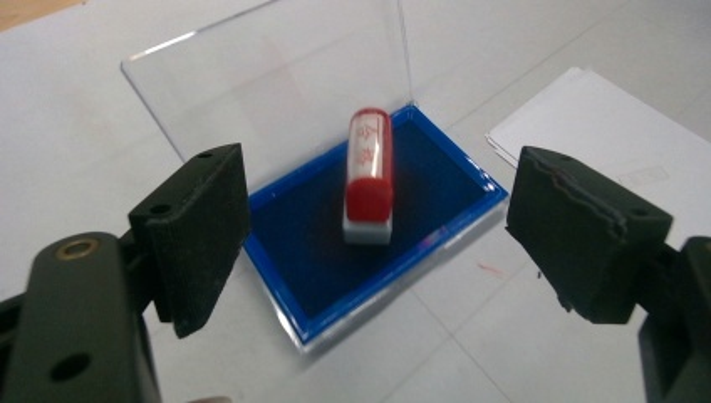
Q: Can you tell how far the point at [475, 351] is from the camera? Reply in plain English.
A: Looks like 17.5 cm.
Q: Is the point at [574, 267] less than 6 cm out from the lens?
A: no
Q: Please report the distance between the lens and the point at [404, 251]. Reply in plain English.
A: Depth: 18.5 cm.
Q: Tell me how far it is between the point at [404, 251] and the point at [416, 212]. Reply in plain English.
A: They're about 2.3 cm apart.
